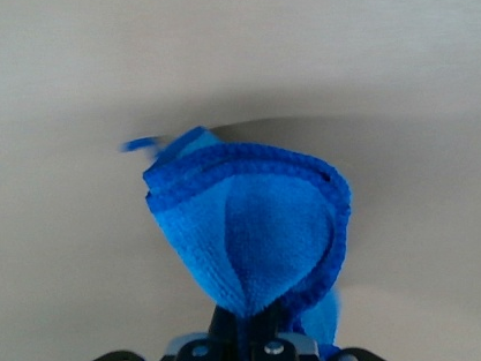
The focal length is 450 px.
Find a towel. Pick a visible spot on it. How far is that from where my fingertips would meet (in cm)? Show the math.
Where the fingertips would meet: at (247, 313), depth ≈ 16.4 cm
Towel: at (253, 215), depth ≈ 15.6 cm
Forward = object depth - fingertip depth = 15.6 - 16.4 = -0.8 cm
Right of the fingertips ≈ 0.2 cm
Down from the fingertips ≈ -3.7 cm
Distance = sqrt(forward^2 + right^2 + down^2) = sqrt((-0.8)^2 + 0.2^2 + (-3.7)^2) = 3.8 cm
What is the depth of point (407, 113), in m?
0.297
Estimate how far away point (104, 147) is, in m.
0.331
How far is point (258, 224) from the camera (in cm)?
15.6
